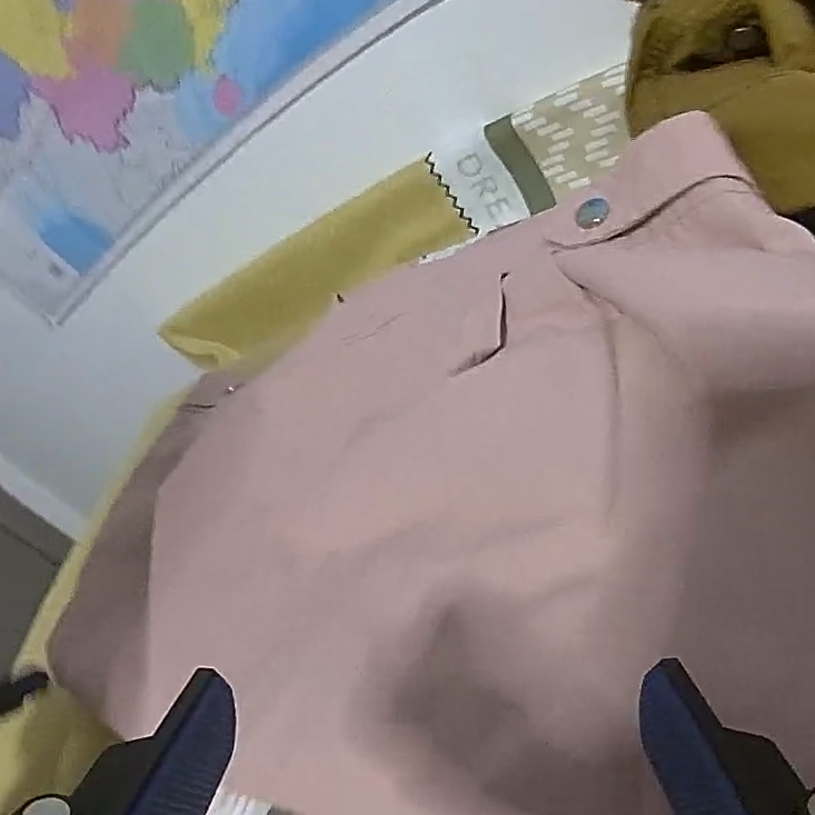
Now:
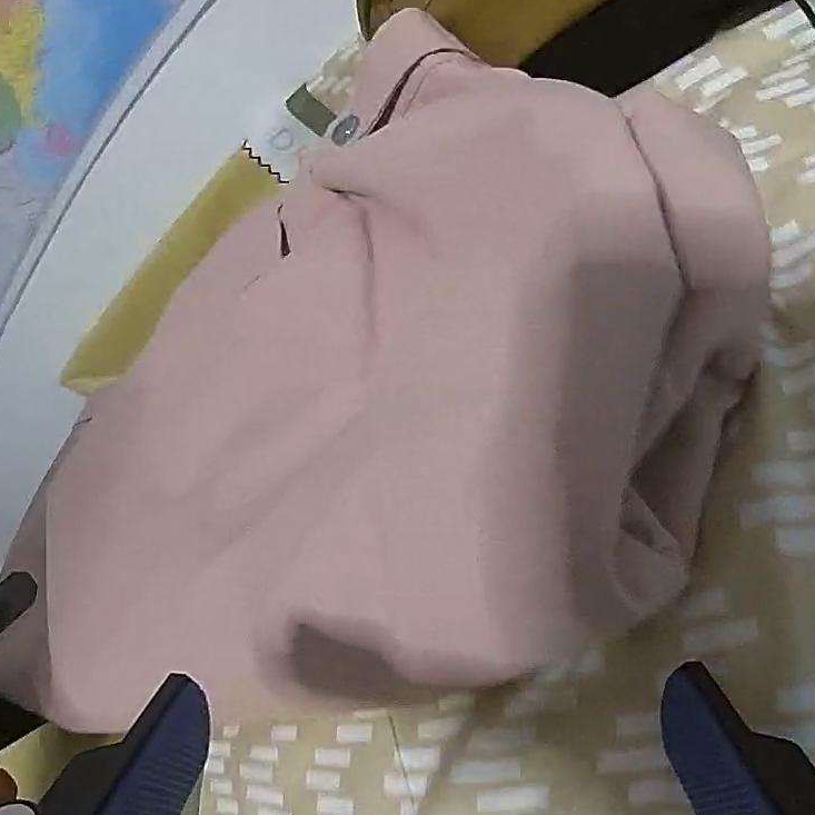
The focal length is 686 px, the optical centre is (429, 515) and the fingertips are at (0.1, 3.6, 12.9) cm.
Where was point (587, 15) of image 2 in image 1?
out of view
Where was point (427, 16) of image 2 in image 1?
[717, 127]
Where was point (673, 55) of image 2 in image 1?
out of view
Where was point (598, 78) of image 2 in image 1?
out of view
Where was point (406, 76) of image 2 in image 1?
[685, 190]
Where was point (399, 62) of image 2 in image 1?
[681, 173]
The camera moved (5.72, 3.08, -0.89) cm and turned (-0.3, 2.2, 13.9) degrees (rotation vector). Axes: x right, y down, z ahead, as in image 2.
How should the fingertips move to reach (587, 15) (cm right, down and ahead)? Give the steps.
In image 1: out of view, so can't triangulate
Estimated depth ≈ 17.7 cm
Right of the camera ≈ 5.2 cm
Down from the camera ≈ -16.5 cm
Offset = (right, down, depth) - fingertips = (5.2, -16.5, 17.7) - (0.1, 3.6, 12.9) = (5.1, -20.1, 4.8) cm
Would closing now pinch that exact spot? no
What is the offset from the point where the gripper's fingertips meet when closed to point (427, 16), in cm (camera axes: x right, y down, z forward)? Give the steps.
In image 1: (717, 127)
Lens distortion: too large to triangulate
Estimated depth ≈ 20.7 cm
Right of the camera ≈ -0.1 cm
Down from the camera ≈ -18.7 cm
Offset = (right, down, depth) - fingertips = (-0.1, -18.7, 20.7) - (0.1, 3.6, 12.9) = (-0.2, -22.3, 7.8) cm
Would closing now pinch that exact spot? no
